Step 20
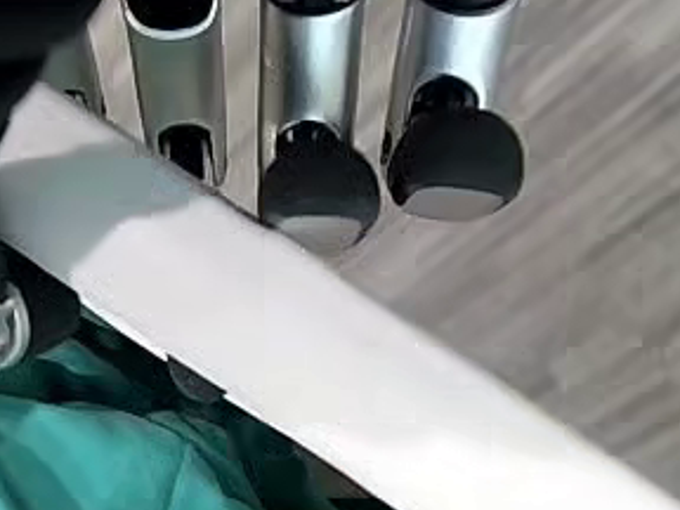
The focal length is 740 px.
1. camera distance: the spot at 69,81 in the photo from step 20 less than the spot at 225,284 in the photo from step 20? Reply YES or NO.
NO.
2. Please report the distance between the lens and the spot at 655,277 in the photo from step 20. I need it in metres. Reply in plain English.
Maybe 0.709 m.
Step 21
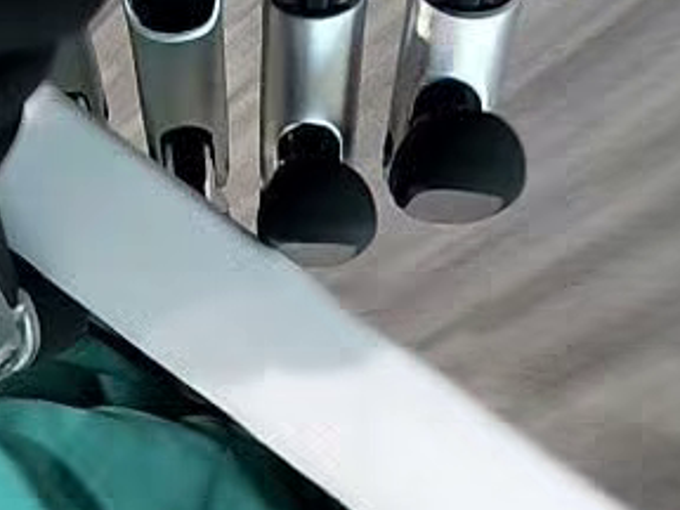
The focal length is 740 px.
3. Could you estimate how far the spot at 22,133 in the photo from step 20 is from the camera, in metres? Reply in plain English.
About 0.115 m from the camera.
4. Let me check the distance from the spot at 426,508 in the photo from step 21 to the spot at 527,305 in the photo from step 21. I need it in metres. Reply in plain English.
Around 0.500 m, point to point.
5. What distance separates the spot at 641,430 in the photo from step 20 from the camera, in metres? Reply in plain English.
Close to 0.689 m.
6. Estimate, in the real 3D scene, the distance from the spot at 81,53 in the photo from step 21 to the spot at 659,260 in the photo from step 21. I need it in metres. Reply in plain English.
About 0.520 m apart.
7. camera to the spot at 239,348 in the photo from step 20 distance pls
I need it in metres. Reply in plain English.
0.118 m, roughly.
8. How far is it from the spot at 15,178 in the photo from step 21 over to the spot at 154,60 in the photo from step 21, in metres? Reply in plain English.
approx 0.036 m
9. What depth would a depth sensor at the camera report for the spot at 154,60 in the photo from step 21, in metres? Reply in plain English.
Somewhere near 0.136 m.
